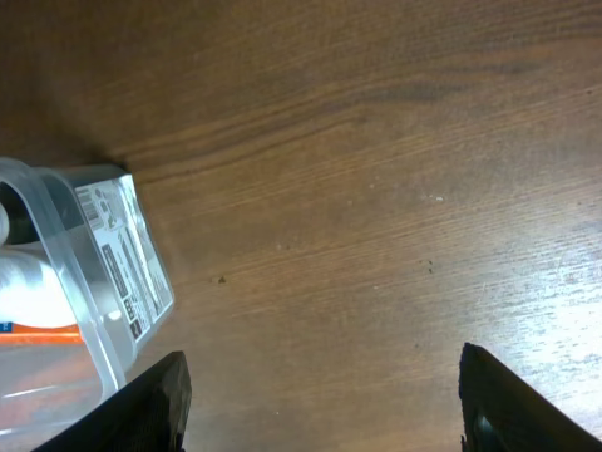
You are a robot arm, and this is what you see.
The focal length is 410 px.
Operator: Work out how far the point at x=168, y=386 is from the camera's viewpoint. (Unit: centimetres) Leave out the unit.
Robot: 8.3
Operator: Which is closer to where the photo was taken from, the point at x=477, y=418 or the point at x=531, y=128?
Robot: point at x=477, y=418
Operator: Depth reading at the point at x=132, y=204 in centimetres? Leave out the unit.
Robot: 25.7
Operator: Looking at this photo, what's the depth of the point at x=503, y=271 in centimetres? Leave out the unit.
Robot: 26.1
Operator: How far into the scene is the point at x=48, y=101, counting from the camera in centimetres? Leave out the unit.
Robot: 26.9
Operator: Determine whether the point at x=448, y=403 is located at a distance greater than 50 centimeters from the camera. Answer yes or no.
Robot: No.
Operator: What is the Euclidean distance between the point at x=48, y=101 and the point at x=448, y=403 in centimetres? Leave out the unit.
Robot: 34.5
